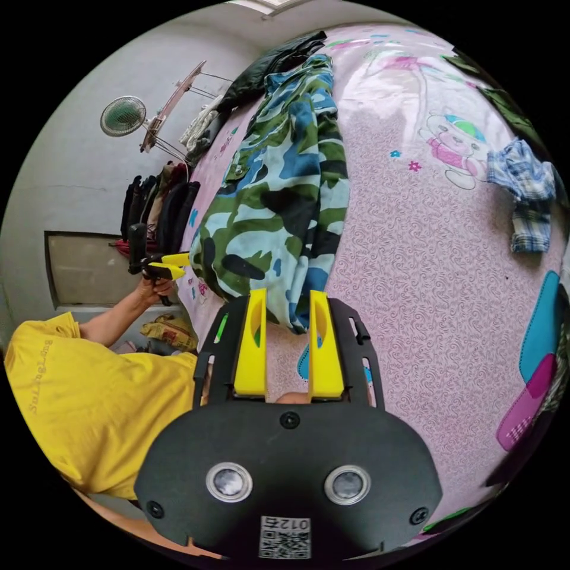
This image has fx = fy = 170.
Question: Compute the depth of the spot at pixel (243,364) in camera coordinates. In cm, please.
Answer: 6.8 centimetres

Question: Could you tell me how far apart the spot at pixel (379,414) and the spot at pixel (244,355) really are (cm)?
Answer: 6.0 centimetres

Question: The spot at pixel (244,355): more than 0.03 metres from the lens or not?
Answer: yes

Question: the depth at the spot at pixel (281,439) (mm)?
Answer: 38 millimetres

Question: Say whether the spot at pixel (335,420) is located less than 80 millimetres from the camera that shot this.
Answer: yes

